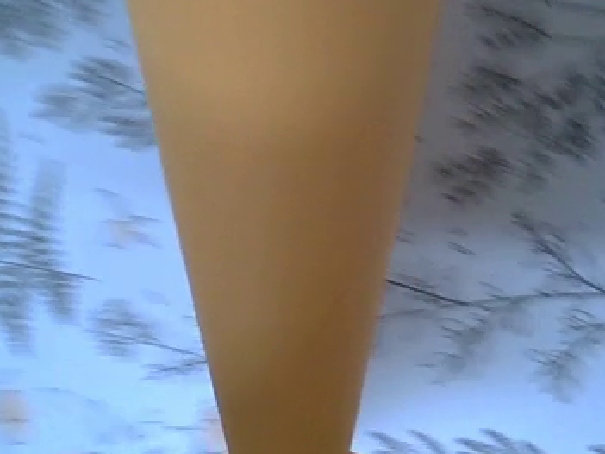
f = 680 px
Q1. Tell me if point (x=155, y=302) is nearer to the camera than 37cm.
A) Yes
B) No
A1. A

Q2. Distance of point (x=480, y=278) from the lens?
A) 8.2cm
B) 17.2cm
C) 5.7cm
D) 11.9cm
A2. B

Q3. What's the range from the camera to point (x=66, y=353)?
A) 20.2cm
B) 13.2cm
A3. A

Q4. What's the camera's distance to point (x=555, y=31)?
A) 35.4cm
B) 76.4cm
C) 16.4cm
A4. C

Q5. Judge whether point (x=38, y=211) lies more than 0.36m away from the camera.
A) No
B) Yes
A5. A

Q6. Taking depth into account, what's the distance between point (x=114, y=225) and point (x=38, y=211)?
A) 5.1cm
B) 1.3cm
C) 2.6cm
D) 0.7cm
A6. C

